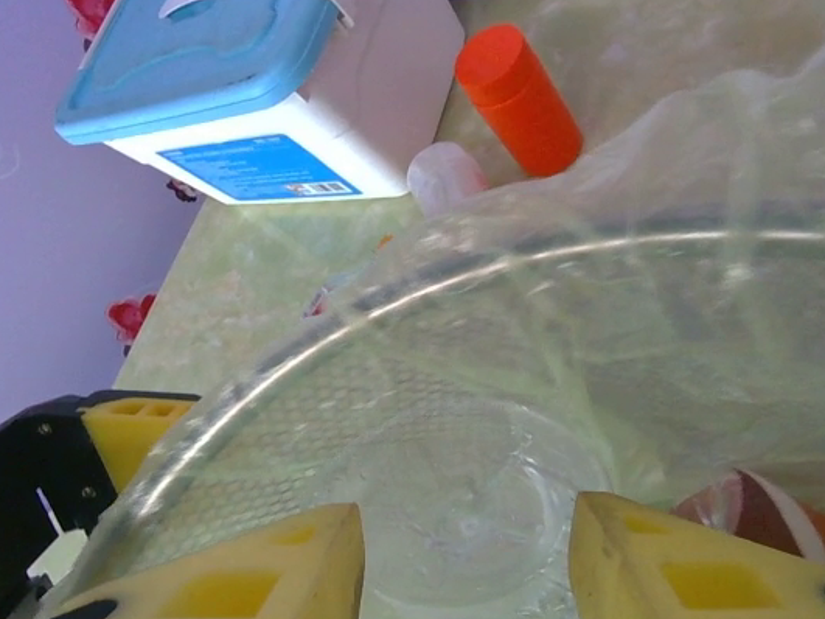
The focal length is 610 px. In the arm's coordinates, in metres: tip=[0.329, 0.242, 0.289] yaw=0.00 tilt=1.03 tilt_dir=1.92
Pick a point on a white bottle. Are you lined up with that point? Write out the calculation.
White bottle: pixel (446, 174)
Where the gripper would land if lowered vertically: (742, 590)
Gap right in the image ≈ -0.131 m
Gap up in the image ≈ 0.277 m
Image right, in the arm's axes = (cos(yaw), sin(yaw)) = (cos(0.00), sin(0.00)) = (1.000, 0.000)
Image up, in the arm's axes = (-sin(yaw), cos(yaw)) = (0.000, 1.000)
Move = gap right · image right + gap up · image up = -0.131 · (1.000, 0.000) + 0.277 · (0.000, 1.000) = (-0.131, 0.277) m
Goal = tip + move = (0.329, 0.242) + (-0.131, 0.277) = (0.198, 0.519) m
Length of the move = √((-0.131)² + 0.277²) = 0.306 m
Lined up (within 0.02 m)? 0.306 ≥ 0.02, so no
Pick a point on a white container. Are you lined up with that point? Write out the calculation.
White container: pixel (271, 61)
Where the gripper would land if lowered vertically: (742, 590)
Gap right in the image ≈ -0.181 m
Gap up in the image ≈ 0.299 m
Image right, in the arm's axes = (cos(yaw), sin(yaw)) = (cos(0.00), sin(0.00)) = (1.000, 0.000)
Image up, in the arm's axes = (-sin(yaw), cos(yaw)) = (0.000, 1.000)
Move = gap right · image right + gap up · image up = -0.181 · (1.000, 0.000) + 0.299 · (0.000, 1.000) = (-0.181, 0.299) m
Goal = tip + move = (0.329, 0.242) + (-0.181, 0.299) = (0.148, 0.541) m
Length of the move = √((-0.181)² + 0.299²) = 0.350 m
Lined up (within 0.02 m)? 0.350 ≥ 0.02, so no
